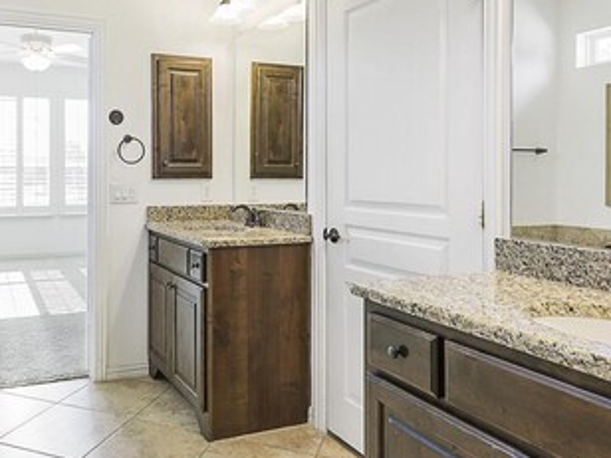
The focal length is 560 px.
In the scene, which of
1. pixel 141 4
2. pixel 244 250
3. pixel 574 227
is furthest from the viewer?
pixel 141 4

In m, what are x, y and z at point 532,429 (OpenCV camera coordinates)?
(0.39, 0.35, 1.16)

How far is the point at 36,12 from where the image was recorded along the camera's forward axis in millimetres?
2816

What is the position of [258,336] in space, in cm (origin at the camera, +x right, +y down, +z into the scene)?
(-24, 49, 270)

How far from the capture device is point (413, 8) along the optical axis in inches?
85.1

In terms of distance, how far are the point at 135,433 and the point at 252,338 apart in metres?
0.71

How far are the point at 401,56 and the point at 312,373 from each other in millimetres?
1548

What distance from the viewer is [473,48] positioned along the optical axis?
195cm

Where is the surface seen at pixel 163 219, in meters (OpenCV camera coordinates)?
(-0.87, -0.06, 3.30)

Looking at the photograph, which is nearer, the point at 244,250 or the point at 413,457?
the point at 413,457

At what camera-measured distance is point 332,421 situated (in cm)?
277

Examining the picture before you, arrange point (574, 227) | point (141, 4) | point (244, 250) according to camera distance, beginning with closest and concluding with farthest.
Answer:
1. point (574, 227)
2. point (244, 250)
3. point (141, 4)

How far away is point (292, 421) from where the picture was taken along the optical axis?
113 inches

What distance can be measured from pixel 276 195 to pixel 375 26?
1.16 m

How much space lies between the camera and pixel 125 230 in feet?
10.5

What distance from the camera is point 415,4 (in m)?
2.15

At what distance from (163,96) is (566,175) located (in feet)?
7.35

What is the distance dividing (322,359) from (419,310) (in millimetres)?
1505

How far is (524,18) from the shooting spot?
1.79m

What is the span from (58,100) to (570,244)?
6788 millimetres

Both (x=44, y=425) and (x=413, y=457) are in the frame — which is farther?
(x=44, y=425)

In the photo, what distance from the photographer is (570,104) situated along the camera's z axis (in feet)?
5.76
